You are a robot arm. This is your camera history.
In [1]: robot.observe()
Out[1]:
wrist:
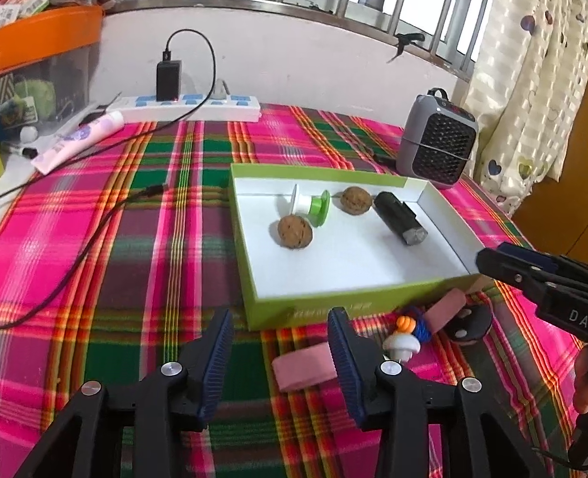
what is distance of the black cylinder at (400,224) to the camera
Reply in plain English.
Close to 26.4 centimetres.
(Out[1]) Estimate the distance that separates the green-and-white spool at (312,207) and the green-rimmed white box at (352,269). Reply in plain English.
Looks like 6.3 centimetres.
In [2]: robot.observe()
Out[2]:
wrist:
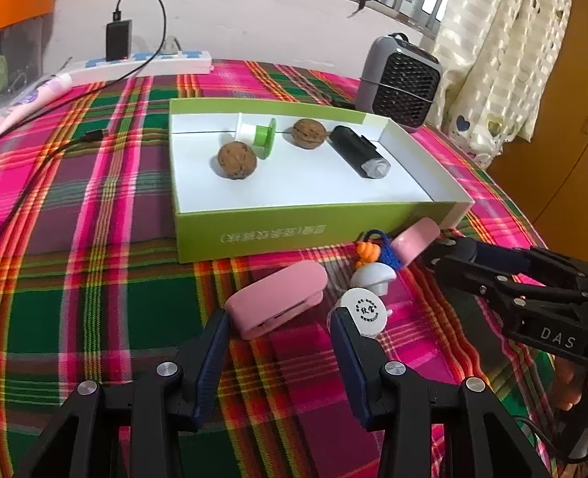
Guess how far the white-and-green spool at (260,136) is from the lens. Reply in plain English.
20.5 centimetres, roughly.
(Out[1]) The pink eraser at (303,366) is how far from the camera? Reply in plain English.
About 13.9 centimetres from the camera.
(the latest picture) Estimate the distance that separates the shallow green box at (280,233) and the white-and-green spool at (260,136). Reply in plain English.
The distance is about 9.9 centimetres.
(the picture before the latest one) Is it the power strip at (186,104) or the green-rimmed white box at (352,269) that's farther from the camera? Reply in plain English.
It would be the power strip.
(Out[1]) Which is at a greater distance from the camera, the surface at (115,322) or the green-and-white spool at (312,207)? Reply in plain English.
The green-and-white spool at (312,207) is the more distant one.
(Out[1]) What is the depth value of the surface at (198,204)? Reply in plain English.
Roughly 24.0 centimetres from the viewpoint.
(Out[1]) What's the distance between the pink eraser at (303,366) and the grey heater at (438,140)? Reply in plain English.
Around 34.0 centimetres, point to point.
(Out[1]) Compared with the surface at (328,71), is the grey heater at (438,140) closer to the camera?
yes
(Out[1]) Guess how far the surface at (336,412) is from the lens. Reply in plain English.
It's 13.8 centimetres away.
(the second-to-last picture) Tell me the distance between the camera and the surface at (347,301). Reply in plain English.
Estimated at 16.5 centimetres.
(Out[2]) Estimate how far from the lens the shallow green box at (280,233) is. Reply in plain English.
Estimated at 14.6 centimetres.
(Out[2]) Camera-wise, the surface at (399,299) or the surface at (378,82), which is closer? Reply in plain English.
The nearer one is the surface at (399,299).
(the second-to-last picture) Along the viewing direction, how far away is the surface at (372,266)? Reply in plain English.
23.1 centimetres.
